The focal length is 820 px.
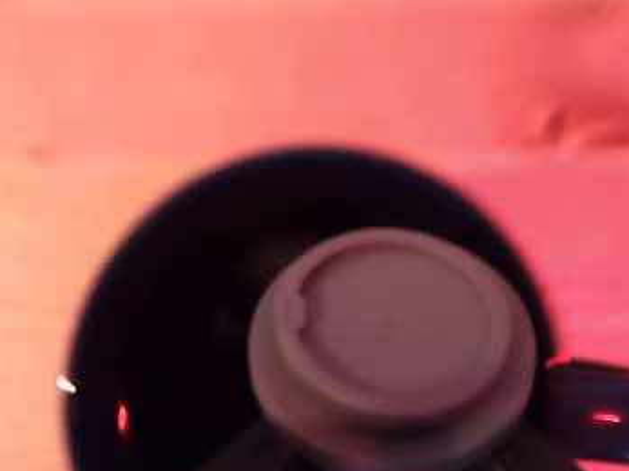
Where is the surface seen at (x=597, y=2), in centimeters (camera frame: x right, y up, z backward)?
(7.9, 6.5, -22.7)

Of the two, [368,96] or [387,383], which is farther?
[368,96]

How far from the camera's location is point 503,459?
102 millimetres

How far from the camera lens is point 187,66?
22.5 cm

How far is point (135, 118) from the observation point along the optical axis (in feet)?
0.736

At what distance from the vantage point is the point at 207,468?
104 mm

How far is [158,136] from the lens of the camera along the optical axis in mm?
224

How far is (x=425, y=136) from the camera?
0.225 meters

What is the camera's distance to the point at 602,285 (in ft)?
0.734

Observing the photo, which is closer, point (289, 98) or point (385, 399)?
point (385, 399)

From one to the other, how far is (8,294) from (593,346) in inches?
6.19

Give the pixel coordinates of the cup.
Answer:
(156, 372)

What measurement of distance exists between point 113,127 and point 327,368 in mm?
150

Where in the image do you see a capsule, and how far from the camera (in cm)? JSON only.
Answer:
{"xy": [388, 355], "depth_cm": 9.3}

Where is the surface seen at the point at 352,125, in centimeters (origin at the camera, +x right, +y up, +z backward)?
(1.0, 3.0, -22.5)

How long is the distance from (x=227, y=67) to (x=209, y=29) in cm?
1.2

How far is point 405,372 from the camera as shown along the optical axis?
0.091 m

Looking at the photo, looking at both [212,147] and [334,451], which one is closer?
[334,451]
